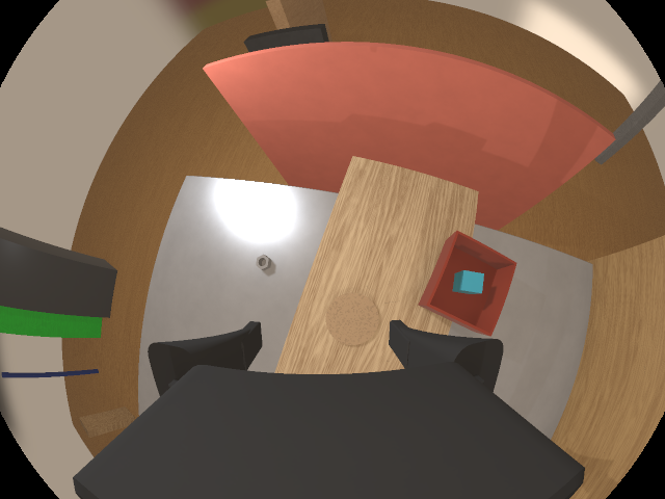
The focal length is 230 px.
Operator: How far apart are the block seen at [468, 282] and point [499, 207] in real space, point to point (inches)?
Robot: The direct distance between the block seen at [468, 282] and point [499, 207] works out to 26.9 inches.
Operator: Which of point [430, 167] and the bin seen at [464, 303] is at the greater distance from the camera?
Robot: Measured from the camera, the farther of point [430, 167] and the bin seen at [464, 303] is point [430, 167].
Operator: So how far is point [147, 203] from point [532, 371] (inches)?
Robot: In the real scene, point [147, 203] and point [532, 371] are separated by 102.6 inches, point to point.
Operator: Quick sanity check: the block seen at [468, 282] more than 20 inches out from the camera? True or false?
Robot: false
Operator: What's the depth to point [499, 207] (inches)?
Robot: The distance between the camera and point [499, 207] comes out to 29.8 inches.
